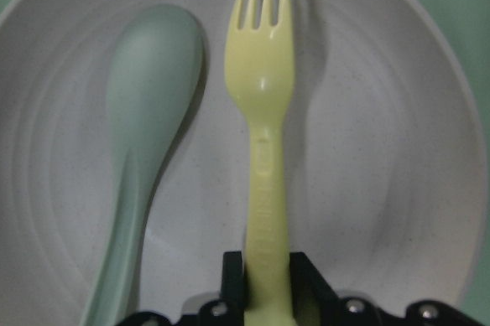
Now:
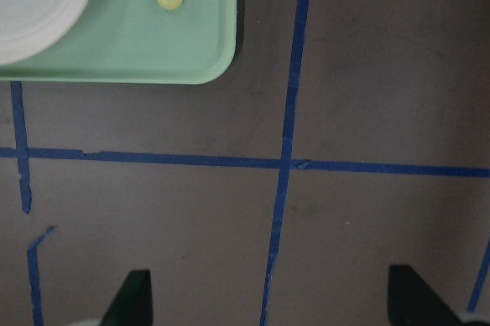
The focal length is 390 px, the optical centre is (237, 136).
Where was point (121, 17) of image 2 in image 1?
out of view
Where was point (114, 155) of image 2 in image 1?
out of view
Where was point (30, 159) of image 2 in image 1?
out of view
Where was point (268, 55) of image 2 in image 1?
out of view
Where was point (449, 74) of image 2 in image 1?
out of view
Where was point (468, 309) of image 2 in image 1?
out of view
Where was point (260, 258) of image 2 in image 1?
out of view
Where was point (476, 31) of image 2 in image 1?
out of view
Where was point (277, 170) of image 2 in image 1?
out of view
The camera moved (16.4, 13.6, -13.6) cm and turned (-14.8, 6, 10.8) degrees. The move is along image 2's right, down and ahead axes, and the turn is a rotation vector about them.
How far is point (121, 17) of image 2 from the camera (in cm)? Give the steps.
In image 1: out of view, so can't triangulate
Depth by eye ≈ 32.1 cm
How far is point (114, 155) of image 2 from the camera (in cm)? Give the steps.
In image 1: out of view, so can't triangulate
Depth by eye ≈ 35.9 cm
